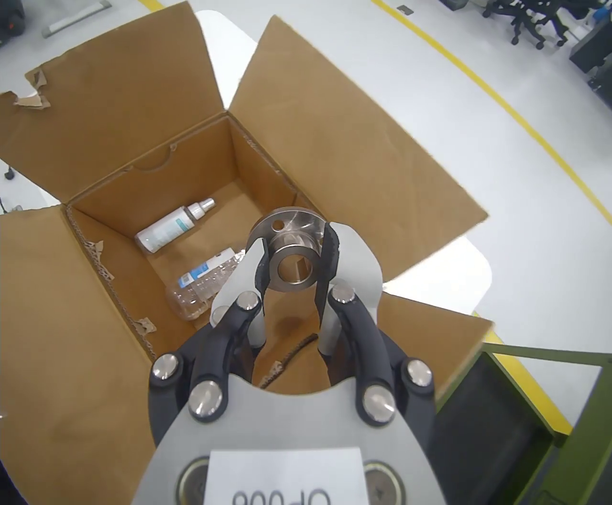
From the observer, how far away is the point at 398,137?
0.209 meters

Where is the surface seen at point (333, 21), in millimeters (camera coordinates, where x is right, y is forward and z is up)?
(280, 1514, 1606)

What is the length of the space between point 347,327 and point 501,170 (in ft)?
6.117

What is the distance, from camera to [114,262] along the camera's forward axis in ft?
0.906

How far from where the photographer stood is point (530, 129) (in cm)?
145.9

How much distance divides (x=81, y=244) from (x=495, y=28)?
3.216m

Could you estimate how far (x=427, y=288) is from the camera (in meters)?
0.436

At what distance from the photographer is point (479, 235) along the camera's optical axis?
119.5 centimetres

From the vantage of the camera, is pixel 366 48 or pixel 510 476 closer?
pixel 510 476

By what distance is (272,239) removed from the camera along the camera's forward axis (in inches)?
4.95

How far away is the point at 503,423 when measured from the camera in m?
0.557

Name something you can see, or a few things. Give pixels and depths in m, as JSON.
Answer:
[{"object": "metal flanged bushing", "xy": [289, 222], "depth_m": 0.126}]

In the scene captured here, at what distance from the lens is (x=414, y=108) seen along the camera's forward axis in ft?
4.519

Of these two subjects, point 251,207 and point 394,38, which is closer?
point 251,207

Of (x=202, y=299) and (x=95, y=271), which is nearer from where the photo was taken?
(x=95, y=271)

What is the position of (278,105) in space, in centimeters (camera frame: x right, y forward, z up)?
(-2.0, 26.6, 16.8)

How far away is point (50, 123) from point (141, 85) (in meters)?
0.091

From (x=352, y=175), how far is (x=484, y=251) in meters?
1.337
